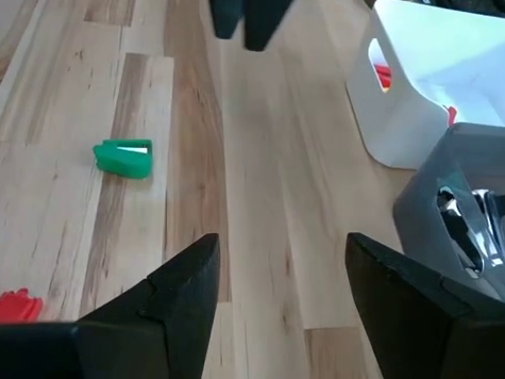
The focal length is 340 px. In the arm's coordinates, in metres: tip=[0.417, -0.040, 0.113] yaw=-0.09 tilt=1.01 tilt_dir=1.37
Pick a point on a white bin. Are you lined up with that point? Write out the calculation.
White bin: pixel (467, 60)
Going straight down, the gripper lands at: (237, 338)
Gap right in the picture ≈ 0.231 m
Gap up in the picture ≈ 0.277 m
Picture right, in the arm's axes = (cos(yaw), sin(yaw)) = (cos(-0.09), sin(-0.09)) = (0.996, -0.090)
Picture up, in the arm's axes = (-sin(yaw), cos(yaw)) = (0.090, 0.996)
Move = gap right × picture right + gap up × picture up = 0.231 × (0.996, -0.090) + 0.277 × (0.090, 0.996) = (0.255, 0.255) m
Target = tip + move = (0.417, -0.040) + (0.255, 0.255) = (0.672, 0.215) m
Distance to move = √(0.255² + 0.255²) = 0.361 m
Lined up (within 0.02 m)? 0.361 ≥ 0.02, so no
